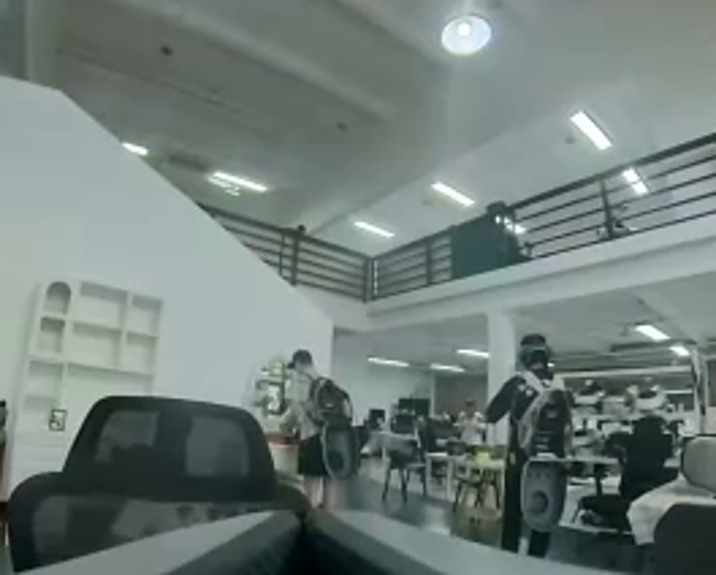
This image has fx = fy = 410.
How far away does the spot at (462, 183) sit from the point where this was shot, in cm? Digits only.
696.8
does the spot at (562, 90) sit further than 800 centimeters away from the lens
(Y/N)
N.
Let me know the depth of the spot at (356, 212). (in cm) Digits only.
732.9
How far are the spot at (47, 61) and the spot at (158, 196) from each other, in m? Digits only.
3.878
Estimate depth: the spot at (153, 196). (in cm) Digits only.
361.3
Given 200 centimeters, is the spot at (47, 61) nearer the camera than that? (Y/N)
N.
